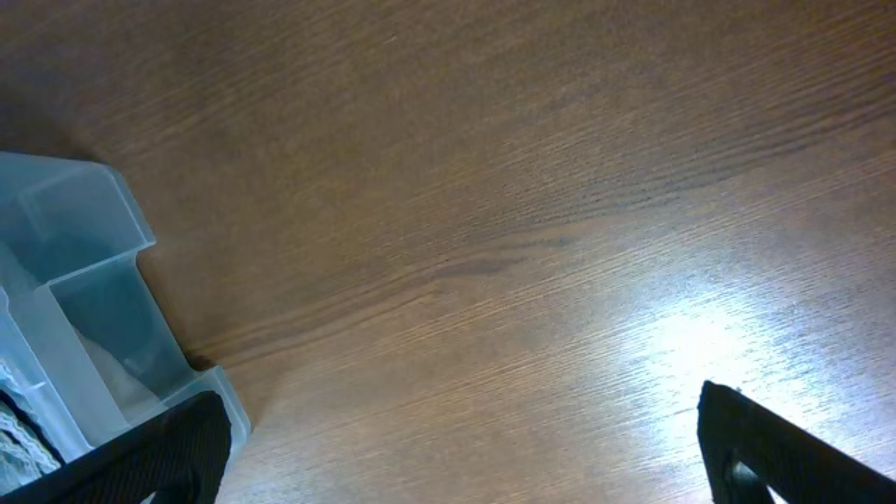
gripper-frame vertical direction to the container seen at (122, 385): down
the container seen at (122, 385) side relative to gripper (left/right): left
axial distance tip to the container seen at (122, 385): 5.7 in
